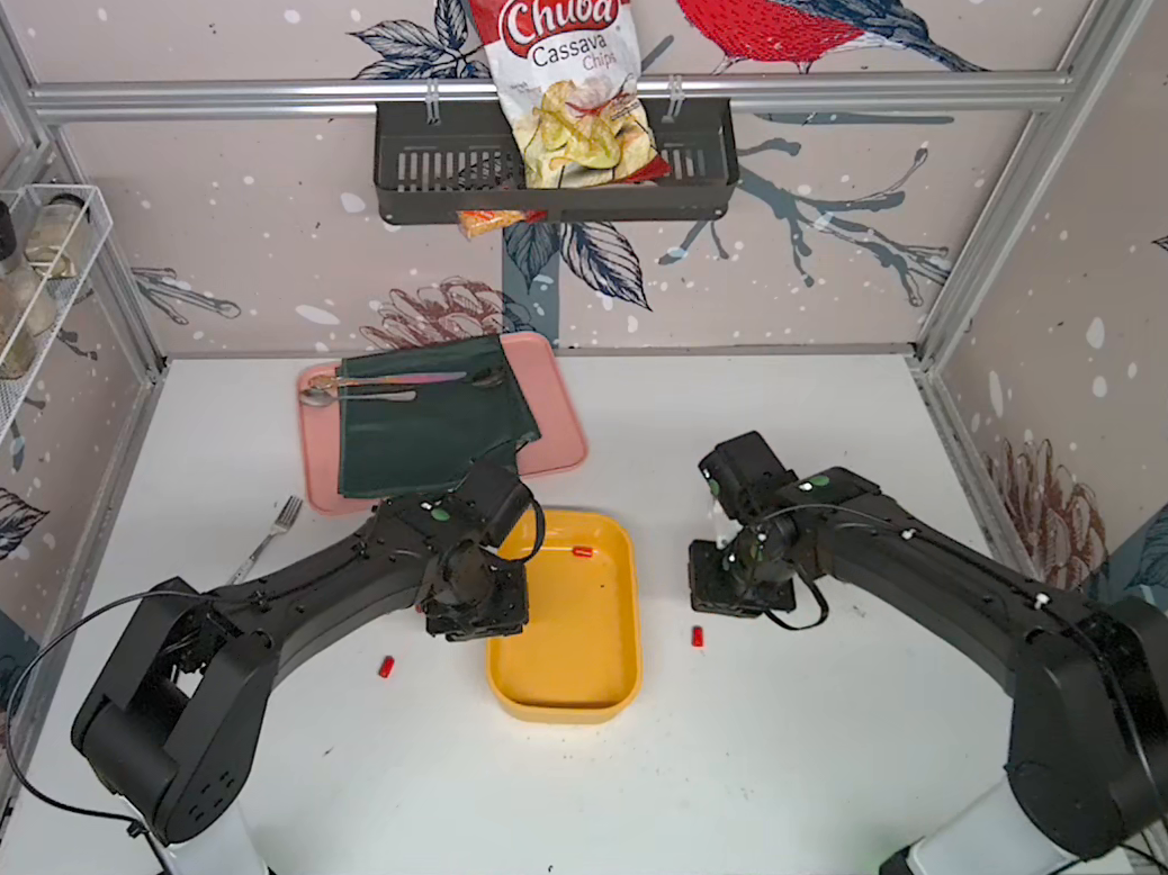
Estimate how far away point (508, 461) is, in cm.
109.8
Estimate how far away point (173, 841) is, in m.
0.460
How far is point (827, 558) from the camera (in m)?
0.622
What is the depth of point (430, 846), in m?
0.834
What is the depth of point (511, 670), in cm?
90.9
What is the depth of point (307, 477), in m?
1.083
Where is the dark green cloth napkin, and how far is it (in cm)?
(380, 442), 112.2 cm
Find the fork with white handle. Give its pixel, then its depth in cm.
(286, 519), 105.2 cm
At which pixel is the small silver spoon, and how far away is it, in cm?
(314, 396), 116.0 cm
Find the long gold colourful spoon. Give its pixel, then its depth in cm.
(322, 378), 119.6 cm
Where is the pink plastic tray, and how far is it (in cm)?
(559, 444), 111.1 cm
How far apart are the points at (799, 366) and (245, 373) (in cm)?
82.6
